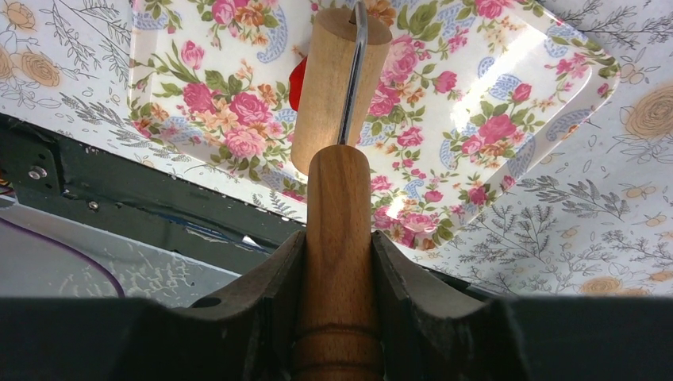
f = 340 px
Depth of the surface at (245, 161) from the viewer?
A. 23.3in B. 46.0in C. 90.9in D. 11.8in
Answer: D. 11.8in
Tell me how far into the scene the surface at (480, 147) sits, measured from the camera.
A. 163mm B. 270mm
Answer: B. 270mm
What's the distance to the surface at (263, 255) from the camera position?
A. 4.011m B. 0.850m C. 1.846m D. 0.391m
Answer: D. 0.391m
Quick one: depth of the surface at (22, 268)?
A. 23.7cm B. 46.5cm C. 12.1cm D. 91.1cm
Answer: B. 46.5cm
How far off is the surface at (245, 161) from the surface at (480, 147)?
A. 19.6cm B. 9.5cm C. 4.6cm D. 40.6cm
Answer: A. 19.6cm
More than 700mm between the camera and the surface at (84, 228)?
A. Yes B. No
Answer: B. No
